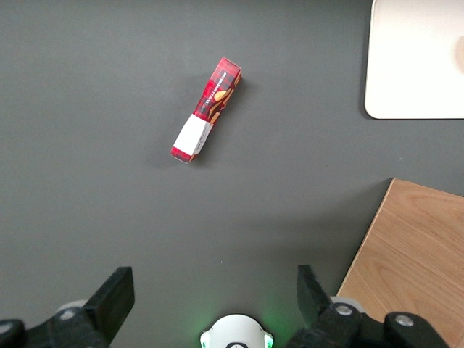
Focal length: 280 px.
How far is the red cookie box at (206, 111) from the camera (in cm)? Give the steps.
Physical size ≈ 21.0 cm
Endpoints: (179, 159), (234, 63)
Size in pixels = √((234 − 179)² + (159 − 63)²) = 111 px
Depth = focal length × physical size ÷ size in pixels = 280 × 21.0 ÷ 111 = 53.0 cm
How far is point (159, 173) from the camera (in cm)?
66.0
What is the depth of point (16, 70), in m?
0.622
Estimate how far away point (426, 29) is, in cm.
60.0
